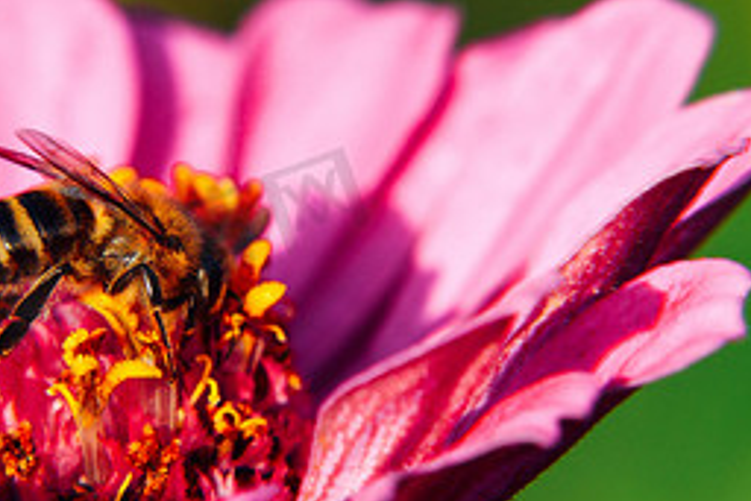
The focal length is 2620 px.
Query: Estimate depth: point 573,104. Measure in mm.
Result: It's 118 mm away.
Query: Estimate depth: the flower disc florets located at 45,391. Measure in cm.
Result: It's about 10.5 cm away.
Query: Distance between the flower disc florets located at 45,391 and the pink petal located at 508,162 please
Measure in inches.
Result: About 1.1 in, straight-line.
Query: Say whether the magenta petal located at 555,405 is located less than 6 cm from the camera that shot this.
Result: no
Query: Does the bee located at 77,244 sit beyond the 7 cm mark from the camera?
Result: yes
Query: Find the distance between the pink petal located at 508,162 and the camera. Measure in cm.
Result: 12.0 cm from the camera.
